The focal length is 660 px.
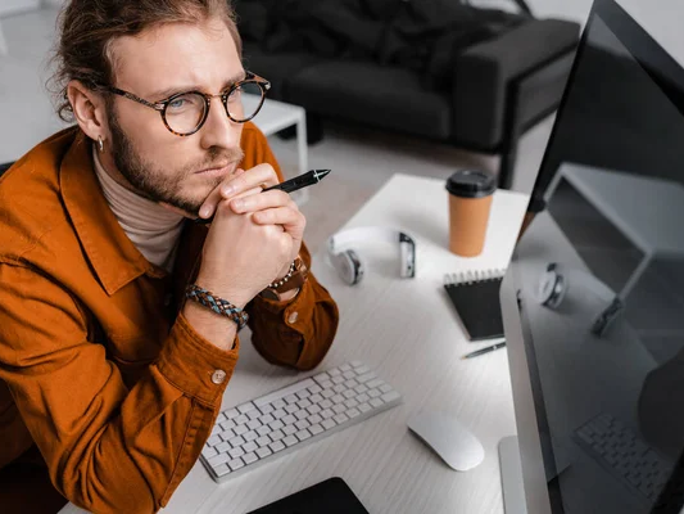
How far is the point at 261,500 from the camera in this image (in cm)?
86

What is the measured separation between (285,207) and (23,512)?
63 cm

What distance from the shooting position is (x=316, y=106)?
11.0 ft

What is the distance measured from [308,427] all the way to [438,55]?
2.50m

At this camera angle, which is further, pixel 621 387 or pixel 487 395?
pixel 487 395

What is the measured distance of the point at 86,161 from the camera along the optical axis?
38.3 inches

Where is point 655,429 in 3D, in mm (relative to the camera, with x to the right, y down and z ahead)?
(239, 132, 505)

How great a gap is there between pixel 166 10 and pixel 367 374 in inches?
23.8

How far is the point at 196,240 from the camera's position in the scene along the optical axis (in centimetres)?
105

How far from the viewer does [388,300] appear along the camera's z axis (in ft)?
4.08

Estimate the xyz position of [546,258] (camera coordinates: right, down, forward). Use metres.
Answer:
(0.27, 0.00, 0.87)

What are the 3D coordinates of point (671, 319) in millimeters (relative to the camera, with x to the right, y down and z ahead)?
(257, 48, 515)

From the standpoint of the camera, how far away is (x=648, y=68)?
63cm

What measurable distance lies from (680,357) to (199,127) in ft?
2.11

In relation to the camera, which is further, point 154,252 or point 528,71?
point 528,71

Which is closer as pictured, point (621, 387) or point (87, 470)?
point (621, 387)

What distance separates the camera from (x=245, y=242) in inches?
33.7

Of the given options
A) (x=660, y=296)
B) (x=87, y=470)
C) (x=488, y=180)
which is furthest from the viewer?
(x=488, y=180)

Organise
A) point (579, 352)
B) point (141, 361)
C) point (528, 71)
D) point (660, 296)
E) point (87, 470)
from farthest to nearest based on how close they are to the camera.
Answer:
point (528, 71)
point (141, 361)
point (87, 470)
point (579, 352)
point (660, 296)

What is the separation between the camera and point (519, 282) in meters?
0.97

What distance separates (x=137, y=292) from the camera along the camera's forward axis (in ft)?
3.29

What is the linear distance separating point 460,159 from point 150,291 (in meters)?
2.51

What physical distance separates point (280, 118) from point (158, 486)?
84.0 inches
